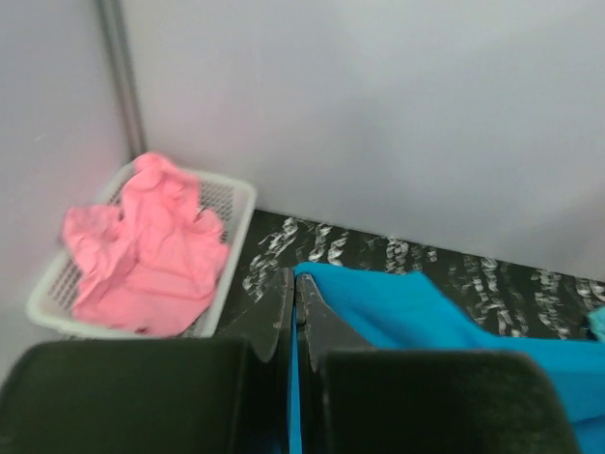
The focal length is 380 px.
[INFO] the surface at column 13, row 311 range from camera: 19.6 inches
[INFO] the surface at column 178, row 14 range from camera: 21.4 inches
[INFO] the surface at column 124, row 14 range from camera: 21.7 inches
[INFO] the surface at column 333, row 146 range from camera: 26.7 inches
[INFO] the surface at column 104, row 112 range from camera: 24.1 inches
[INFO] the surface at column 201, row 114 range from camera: 26.2 inches
